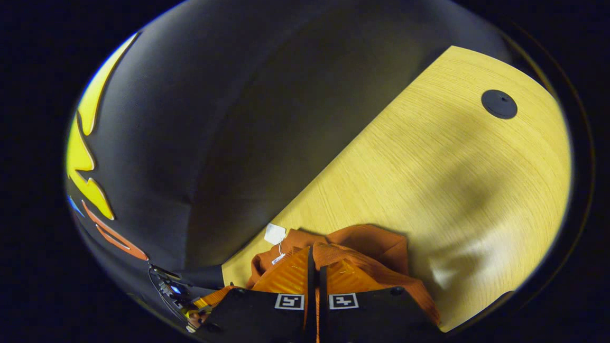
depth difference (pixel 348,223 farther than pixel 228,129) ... 6.7 cm
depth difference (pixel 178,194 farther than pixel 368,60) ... 2.4 cm
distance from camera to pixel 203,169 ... 17.5 cm
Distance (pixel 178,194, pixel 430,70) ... 45.8 cm
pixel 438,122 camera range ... 16.3 cm
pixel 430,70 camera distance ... 18.6 cm
